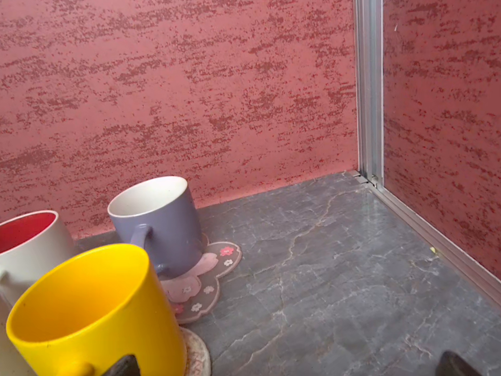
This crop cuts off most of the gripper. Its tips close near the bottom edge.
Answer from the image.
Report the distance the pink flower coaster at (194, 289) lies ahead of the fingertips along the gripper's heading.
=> 19.1cm
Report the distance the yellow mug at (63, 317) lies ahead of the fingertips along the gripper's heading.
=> 9.3cm
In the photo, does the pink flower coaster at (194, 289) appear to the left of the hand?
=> Yep
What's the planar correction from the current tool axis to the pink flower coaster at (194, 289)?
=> Left: 9.3cm / down: 14.0cm
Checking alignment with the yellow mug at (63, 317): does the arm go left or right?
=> Left
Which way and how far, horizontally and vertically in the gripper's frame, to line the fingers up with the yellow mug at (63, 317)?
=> Left: 15.1cm / down: 7.5cm
